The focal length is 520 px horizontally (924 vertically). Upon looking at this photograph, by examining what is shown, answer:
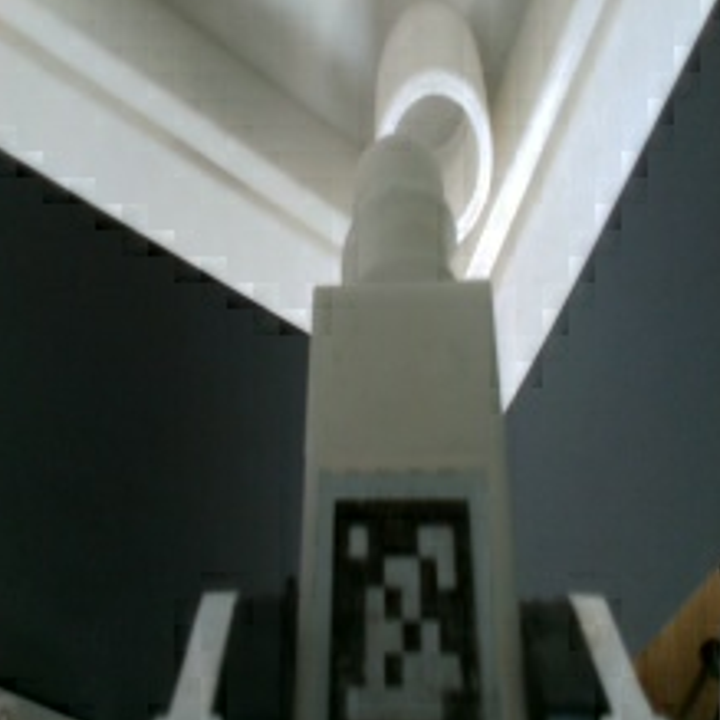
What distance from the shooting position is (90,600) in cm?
29.5

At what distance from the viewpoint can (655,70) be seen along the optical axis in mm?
131

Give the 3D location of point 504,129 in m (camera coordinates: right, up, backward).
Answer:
(0.043, 0.038, -0.153)

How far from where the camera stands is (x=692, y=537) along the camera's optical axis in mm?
242

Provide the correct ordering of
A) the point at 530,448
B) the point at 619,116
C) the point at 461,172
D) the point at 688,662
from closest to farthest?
the point at 619,116 → the point at 461,172 → the point at 530,448 → the point at 688,662

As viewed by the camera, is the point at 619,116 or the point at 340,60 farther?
the point at 340,60

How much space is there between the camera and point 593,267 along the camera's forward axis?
7.41 inches

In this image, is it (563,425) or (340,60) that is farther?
(563,425)

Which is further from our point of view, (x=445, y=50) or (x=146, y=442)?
(x=146, y=442)

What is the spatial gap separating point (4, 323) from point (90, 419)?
4.0 centimetres

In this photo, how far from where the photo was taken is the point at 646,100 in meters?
0.135

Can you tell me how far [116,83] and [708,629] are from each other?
6.031 ft

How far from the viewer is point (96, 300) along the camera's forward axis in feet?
0.682

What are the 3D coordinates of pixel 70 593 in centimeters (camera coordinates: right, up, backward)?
(-16.2, -7.3, -29.3)

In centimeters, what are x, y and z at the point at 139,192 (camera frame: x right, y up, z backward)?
(-6.5, 2.8, -15.4)

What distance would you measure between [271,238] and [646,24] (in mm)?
105

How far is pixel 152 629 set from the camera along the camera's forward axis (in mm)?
302

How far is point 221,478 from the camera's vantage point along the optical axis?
0.805ft

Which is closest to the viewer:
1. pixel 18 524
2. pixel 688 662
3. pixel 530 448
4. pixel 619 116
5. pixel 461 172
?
pixel 619 116

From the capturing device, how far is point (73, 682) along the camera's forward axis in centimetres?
33.4

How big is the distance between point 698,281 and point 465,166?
0.320 feet

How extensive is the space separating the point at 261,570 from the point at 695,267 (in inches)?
8.21

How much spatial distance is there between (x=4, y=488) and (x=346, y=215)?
0.692 ft
